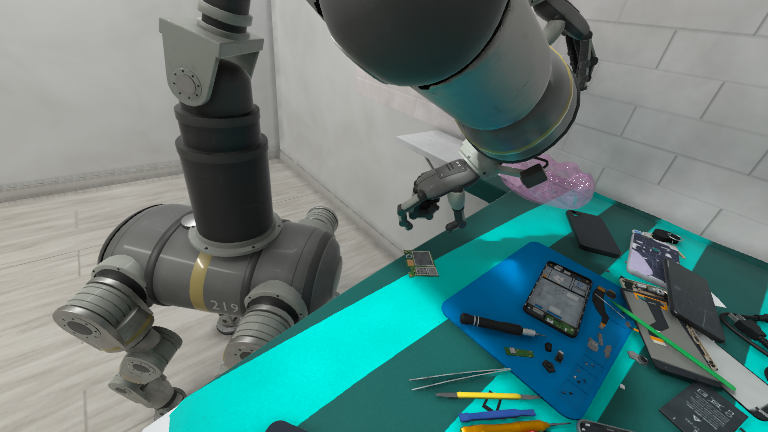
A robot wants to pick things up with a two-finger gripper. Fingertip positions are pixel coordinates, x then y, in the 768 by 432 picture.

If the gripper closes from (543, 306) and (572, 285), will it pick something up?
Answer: No

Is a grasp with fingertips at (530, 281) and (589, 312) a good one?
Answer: Yes

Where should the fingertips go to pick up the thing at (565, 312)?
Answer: [[529, 281], [590, 312]]

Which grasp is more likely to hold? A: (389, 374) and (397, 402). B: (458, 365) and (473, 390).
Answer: B

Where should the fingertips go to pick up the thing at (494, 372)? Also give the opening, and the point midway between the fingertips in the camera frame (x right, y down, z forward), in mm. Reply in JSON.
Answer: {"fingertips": [[456, 365], [467, 392]], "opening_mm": 31, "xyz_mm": [88, 183, 358]}

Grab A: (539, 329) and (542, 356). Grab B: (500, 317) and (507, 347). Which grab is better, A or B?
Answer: B

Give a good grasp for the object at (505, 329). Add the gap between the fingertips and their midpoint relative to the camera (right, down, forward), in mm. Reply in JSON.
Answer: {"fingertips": [[491, 344], [504, 317]], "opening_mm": 56, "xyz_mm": [151, 150, 419]}

